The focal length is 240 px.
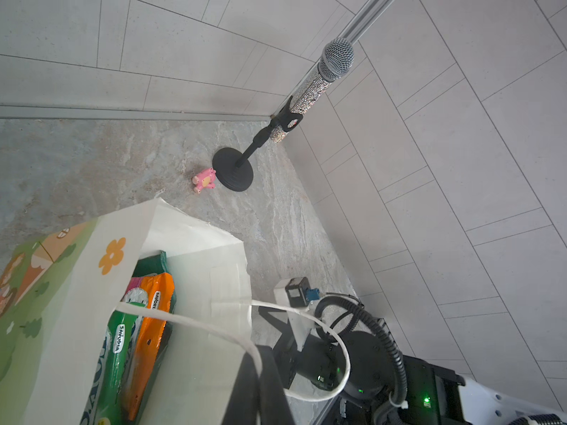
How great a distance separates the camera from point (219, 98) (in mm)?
637

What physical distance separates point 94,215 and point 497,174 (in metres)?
0.809

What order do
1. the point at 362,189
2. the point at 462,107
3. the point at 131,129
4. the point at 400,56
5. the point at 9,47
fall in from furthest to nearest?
1. the point at 362,189
2. the point at 400,56
3. the point at 462,107
4. the point at 131,129
5. the point at 9,47

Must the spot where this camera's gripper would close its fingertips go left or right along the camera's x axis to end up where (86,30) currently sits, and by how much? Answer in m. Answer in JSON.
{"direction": "left", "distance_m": 0.286}

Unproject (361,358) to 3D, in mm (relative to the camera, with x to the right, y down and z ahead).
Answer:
(88, 158, 276)

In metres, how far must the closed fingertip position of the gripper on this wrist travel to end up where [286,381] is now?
0.263

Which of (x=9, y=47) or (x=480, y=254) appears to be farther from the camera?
(x=480, y=254)

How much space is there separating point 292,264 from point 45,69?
0.595 metres

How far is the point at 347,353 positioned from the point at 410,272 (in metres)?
0.536

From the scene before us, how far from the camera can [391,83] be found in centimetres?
65.6

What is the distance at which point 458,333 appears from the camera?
0.684 m

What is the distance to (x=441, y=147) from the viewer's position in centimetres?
62.5

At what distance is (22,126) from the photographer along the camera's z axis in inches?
13.31

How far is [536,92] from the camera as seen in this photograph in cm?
52.7

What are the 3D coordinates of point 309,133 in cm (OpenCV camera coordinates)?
(7.8, -24.1, 81.2)

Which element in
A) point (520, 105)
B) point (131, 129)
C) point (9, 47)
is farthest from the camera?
point (520, 105)

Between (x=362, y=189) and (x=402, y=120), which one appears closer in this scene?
(x=402, y=120)

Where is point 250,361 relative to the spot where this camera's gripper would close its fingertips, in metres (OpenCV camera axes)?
(0.000, -0.007, -0.010)

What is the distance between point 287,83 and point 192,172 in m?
0.426

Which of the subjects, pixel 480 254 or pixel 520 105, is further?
pixel 480 254

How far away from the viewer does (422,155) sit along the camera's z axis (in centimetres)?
65.1

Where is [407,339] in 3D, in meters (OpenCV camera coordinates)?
(0.378, 0.371, 0.765)

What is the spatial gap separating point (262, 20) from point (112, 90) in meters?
0.331

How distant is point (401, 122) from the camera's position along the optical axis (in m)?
0.661

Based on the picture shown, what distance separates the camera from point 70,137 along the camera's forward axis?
0.379 metres

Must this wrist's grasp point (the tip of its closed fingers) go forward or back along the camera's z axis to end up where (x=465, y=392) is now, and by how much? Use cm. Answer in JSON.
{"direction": "forward", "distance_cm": 21.5}

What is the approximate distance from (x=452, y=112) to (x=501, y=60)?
0.104 m
